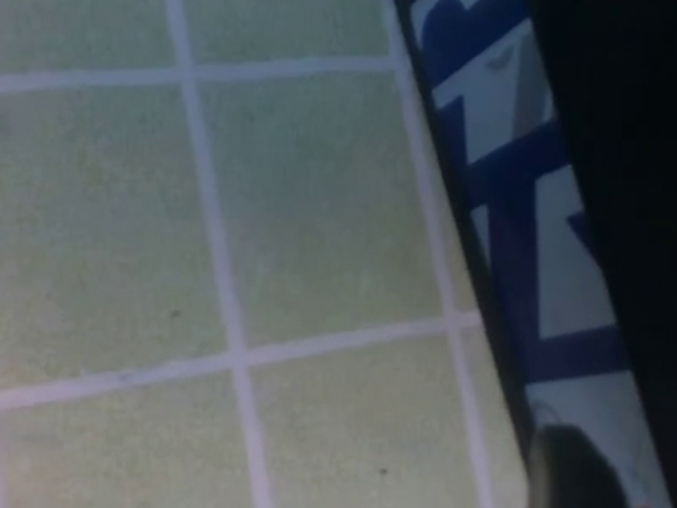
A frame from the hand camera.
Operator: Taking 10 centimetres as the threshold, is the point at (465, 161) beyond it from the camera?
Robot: Yes
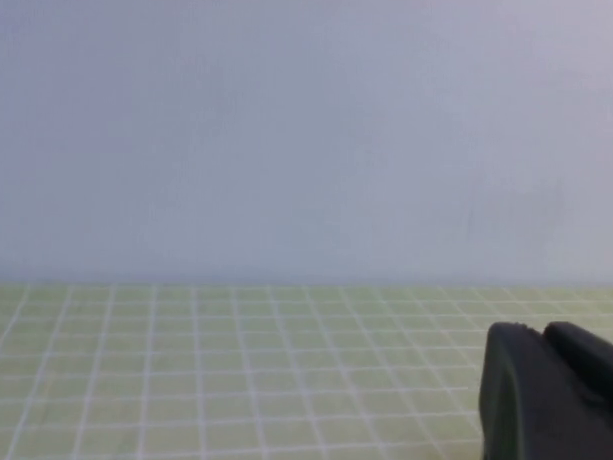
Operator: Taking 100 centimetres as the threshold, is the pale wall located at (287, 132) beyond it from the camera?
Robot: No
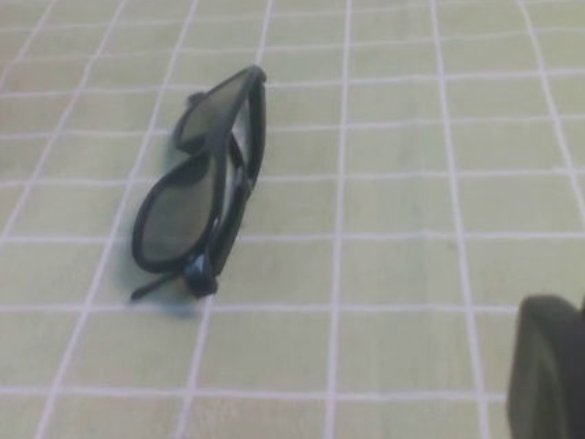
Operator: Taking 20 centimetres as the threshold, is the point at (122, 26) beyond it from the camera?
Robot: Yes
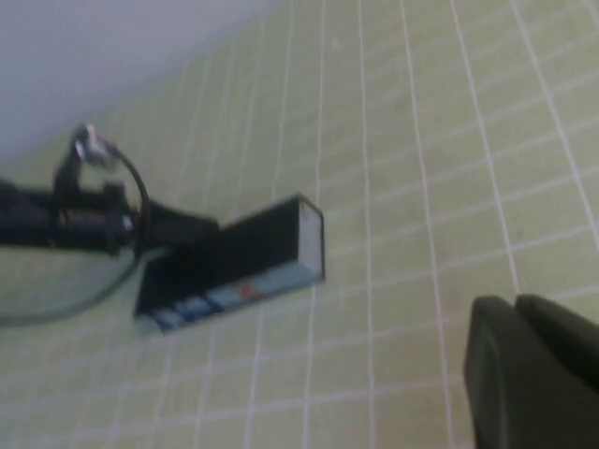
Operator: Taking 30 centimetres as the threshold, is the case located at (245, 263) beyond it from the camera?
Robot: Yes
